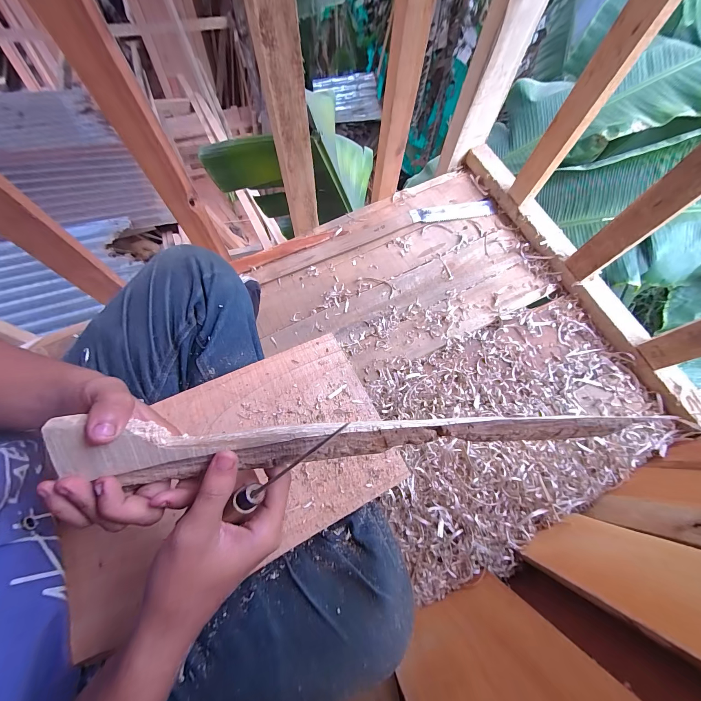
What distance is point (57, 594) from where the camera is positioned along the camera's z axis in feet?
0.79

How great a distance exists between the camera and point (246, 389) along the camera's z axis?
1.177 ft

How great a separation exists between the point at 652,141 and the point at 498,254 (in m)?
0.83

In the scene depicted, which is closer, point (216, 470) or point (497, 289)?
point (216, 470)

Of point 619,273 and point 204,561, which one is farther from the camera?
point 619,273

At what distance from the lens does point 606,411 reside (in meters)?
0.53

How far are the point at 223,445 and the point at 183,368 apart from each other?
19.9 centimetres

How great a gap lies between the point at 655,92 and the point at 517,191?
0.93 m

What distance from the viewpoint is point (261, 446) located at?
0.679ft

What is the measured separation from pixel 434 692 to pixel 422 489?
0.737 ft

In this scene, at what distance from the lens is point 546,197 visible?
48.70 inches

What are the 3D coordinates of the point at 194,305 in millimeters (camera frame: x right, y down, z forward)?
(-183, -52, 351)

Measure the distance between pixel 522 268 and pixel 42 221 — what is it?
32.18 inches

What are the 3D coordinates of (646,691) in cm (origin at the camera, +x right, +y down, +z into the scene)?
(23.9, 27.6, 24.2)

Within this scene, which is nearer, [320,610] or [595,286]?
[320,610]

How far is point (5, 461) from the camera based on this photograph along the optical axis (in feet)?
0.76

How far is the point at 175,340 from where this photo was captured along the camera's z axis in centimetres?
34.7

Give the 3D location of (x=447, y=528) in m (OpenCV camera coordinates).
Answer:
(0.152, 0.278, 0.466)

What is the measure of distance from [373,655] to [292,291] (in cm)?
55.3

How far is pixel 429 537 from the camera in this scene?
1.515 feet

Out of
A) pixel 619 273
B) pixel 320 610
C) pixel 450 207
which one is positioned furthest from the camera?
pixel 619 273

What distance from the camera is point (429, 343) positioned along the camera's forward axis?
0.58 meters

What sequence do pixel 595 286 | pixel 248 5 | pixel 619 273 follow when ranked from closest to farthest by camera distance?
pixel 248 5 < pixel 595 286 < pixel 619 273
